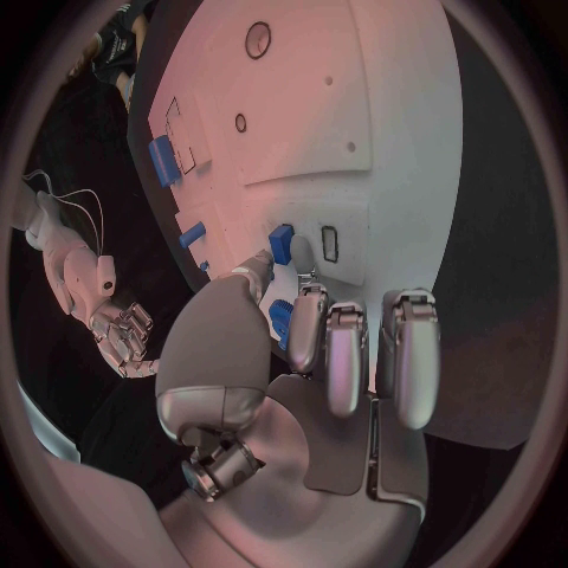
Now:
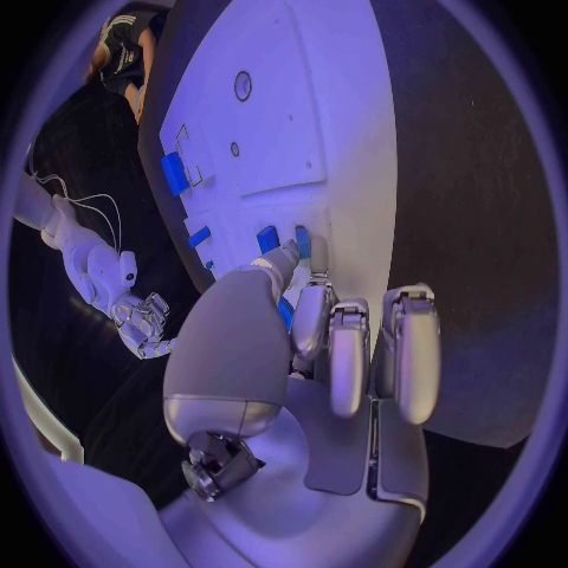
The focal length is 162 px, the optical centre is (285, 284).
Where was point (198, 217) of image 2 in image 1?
[191, 211]
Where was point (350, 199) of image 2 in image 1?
[400, 198]
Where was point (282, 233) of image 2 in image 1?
[302, 234]
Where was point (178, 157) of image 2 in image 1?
[167, 141]
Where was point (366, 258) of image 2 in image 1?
[408, 272]
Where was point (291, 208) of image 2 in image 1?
[318, 203]
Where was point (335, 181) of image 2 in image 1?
[382, 173]
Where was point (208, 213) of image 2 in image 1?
[203, 206]
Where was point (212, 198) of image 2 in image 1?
[208, 188]
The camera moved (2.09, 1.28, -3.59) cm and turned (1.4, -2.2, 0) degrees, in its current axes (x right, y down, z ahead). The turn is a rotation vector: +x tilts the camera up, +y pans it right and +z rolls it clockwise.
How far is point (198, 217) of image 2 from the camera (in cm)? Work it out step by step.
In image 1: (191, 211)
Lens distortion: too large to triangulate
Estimated depth: about 26.2 cm
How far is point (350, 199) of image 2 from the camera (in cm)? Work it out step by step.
In image 1: (400, 198)
Lens distortion: too large to triangulate
Estimated depth: about 10.9 cm
